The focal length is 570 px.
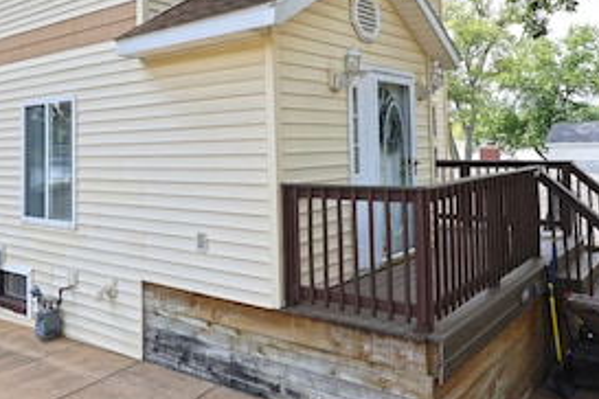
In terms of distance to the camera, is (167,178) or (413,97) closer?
(167,178)

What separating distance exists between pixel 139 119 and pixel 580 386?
504 centimetres

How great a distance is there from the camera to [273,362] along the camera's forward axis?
16.6 ft

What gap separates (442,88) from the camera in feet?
27.5

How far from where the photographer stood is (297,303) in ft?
16.0

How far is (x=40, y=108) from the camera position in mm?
6597

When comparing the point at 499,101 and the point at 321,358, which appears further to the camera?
the point at 499,101

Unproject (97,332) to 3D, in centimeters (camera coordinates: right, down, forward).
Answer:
(-220, 137, 637)

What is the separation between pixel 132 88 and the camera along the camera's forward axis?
560 cm

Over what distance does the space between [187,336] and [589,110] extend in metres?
35.1

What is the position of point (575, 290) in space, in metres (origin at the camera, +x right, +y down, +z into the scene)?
(2.90, 0.90, 6.38)

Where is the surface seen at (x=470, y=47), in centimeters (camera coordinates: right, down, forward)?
(966, -878, 3157)

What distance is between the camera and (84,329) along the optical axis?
21.3 feet

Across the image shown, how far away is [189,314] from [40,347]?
78.2 inches

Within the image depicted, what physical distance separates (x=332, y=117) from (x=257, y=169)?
1.08 metres

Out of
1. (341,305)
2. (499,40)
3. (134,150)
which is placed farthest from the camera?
(499,40)

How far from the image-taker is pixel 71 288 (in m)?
6.56

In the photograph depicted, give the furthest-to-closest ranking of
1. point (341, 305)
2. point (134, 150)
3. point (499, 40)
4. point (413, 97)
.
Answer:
point (499, 40)
point (413, 97)
point (134, 150)
point (341, 305)

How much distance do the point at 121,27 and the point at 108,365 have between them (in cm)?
337

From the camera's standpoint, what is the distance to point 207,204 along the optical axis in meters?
5.19

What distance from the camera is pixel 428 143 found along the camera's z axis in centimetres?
767

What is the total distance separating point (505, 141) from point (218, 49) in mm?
32369
